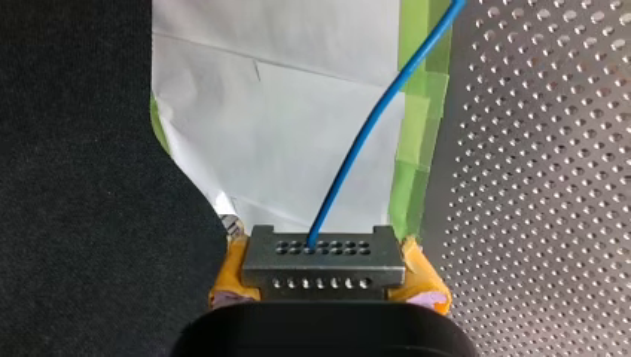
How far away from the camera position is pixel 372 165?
540 millimetres

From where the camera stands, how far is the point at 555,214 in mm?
462

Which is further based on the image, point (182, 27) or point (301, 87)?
point (182, 27)

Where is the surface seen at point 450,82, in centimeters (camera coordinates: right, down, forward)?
(13.0, -10.6, 44.1)

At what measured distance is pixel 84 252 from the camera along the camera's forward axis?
584mm

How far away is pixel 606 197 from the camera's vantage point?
1.409ft

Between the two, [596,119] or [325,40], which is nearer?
[596,119]

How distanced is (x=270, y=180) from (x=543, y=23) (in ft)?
1.324

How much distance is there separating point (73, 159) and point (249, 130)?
0.226 metres

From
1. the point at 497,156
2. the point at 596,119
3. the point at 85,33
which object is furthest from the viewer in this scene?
the point at 85,33

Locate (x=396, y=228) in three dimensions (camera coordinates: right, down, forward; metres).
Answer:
(0.101, 0.048, 0.572)

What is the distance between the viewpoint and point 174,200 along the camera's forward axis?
0.702 m

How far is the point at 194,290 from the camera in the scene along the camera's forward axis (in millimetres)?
707

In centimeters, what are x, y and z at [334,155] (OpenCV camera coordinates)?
(2.1, -4.5, 56.6)

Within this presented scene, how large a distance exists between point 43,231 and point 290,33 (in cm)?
38.0

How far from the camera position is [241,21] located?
523 mm

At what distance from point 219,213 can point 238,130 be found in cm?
19.2

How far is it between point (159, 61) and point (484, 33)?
0.429 metres

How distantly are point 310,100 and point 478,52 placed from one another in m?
0.199

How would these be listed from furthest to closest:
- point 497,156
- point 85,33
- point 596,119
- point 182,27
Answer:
point 182,27
point 85,33
point 497,156
point 596,119

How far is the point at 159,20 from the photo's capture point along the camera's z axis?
583 millimetres

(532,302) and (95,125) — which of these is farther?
(95,125)

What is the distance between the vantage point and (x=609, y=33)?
1.185ft
